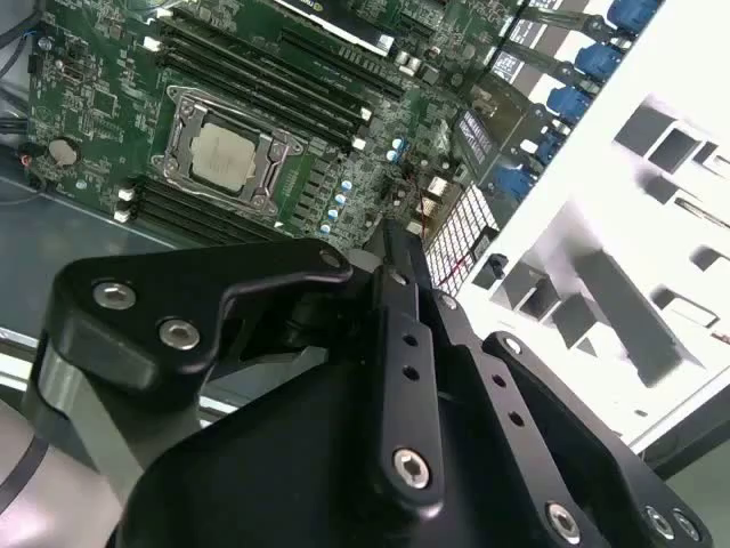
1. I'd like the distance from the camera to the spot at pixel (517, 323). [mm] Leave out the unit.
440
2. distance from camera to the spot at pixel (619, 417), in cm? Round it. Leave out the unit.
51
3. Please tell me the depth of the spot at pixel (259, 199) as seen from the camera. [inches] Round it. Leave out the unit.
14
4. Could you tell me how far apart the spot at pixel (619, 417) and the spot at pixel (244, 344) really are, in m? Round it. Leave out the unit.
0.53
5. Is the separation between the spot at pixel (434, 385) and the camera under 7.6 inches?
Yes
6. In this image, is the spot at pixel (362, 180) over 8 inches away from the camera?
Yes
